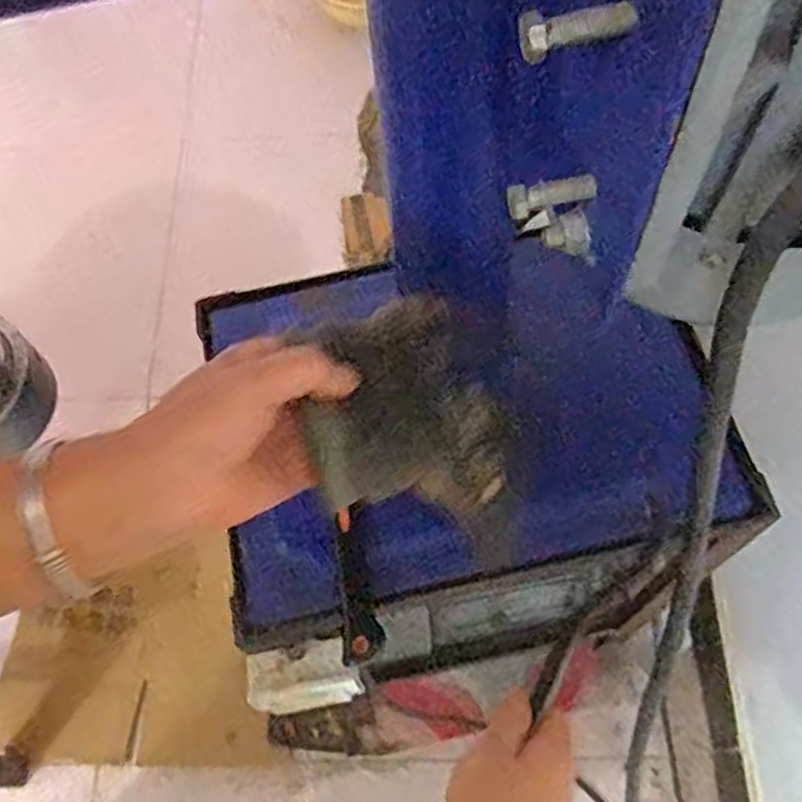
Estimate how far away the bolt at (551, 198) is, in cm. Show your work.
Endpoints: (507, 205), (596, 190)
Physical span: about 3.7 cm
Span in pixels = sqrt((596 - 507)^2 + (205 - 190)^2) = 90 px
Focal length: about 800 px
Distance from the camera = focal length * physical span / span in pixels = 800 * 3.7 / 90 = 32.9 cm
